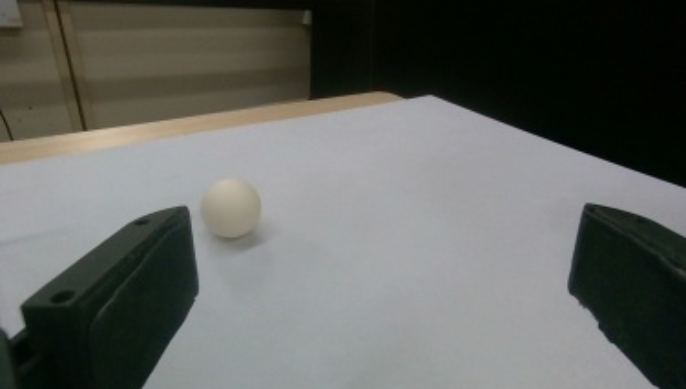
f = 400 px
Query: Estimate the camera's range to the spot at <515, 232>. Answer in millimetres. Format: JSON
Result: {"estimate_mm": 321}
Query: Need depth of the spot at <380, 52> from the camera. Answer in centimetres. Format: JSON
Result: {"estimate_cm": 138.5}
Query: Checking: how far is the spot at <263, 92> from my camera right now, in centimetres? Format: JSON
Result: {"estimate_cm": 174.6}
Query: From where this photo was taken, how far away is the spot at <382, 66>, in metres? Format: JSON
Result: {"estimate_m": 1.388}
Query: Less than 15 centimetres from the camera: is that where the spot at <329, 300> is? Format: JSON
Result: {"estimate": false}
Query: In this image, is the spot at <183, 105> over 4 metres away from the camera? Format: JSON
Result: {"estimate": false}
